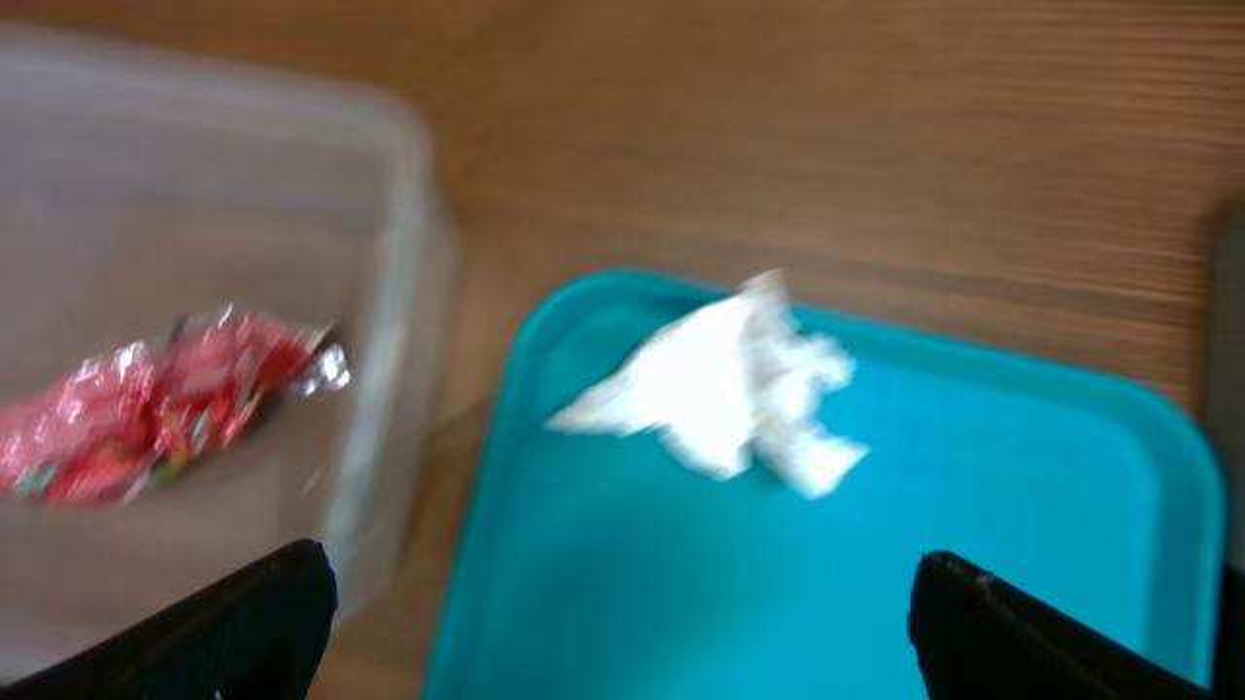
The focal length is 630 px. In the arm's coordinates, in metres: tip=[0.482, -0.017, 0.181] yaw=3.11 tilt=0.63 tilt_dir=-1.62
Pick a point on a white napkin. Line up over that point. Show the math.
White napkin: at (720, 385)
Where the gripper would land: (615, 501)
Error right in the image ≈ 0.042 m
Error up in the image ≈ 0.047 m
Image right, in the arm's axes = (cos(yaw), sin(yaw)) = (cos(3.11), sin(3.11)) = (-1.000, 0.032)
Image up, in the arm's axes = (-sin(yaw), cos(yaw)) = (-0.032, -1.000)
Move = error right × image right + error up × image up = 0.042 × (-1.000, 0.032) + 0.047 × (-0.032, -1.000) = (-0.044, -0.046) m
New position = tip + move = (0.482, -0.017) + (-0.044, -0.046) = (0.438, -0.063) m
Length of the move = √((-0.044)² + (-0.046)²) = 0.064 m
Lined up already (within 0.02 m)? 0.064 ≥ 0.02, so no
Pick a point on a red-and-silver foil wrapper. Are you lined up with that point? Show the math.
Red-and-silver foil wrapper: at (152, 407)
Where the gripper would land: (615, 501)
Error right in the image ≈ -0.175 m
Error up in the image ≈ 0.034 m
Image right, in the arm's axes = (cos(yaw), sin(yaw)) = (cos(3.11), sin(3.11)) = (-1.000, 0.032)
Image up, in the arm's axes = (-sin(yaw), cos(yaw)) = (-0.032, -1.000)
Move = error right × image right + error up × image up = -0.175 × (-1.000, 0.032) + 0.034 × (-0.032, -1.000) = (0.174, -0.040) m
New position = tip + move = (0.482, -0.017) + (0.174, -0.040) = (0.656, -0.057) m
Length of the move = √(0.174² + (-0.040)²) = 0.179 m
Lined up (within 0.02 m)? 0.179 ≥ 0.02, so no
